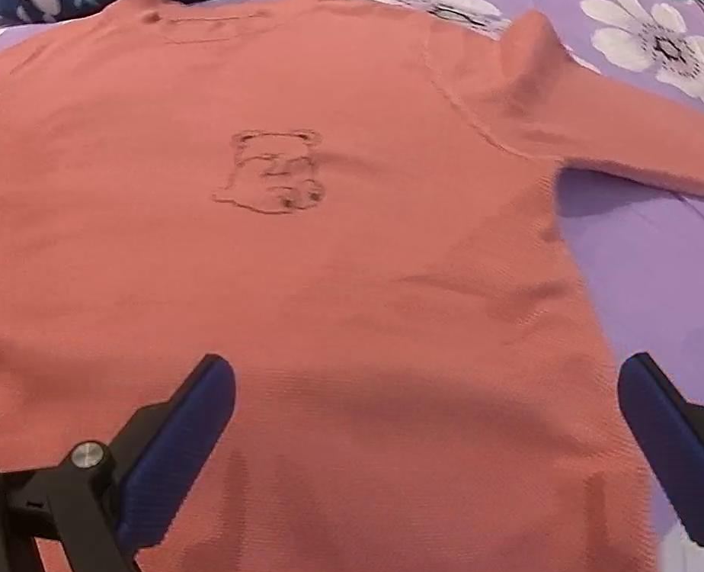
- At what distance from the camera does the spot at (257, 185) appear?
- about 207 mm
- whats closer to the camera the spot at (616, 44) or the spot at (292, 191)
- the spot at (292, 191)
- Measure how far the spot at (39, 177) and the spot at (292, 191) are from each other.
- about 140 mm
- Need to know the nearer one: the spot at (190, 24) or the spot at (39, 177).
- the spot at (39, 177)
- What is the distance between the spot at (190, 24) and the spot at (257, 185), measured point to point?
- about 167 mm
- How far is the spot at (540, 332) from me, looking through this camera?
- about 156 mm
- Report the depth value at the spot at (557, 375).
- about 147 mm
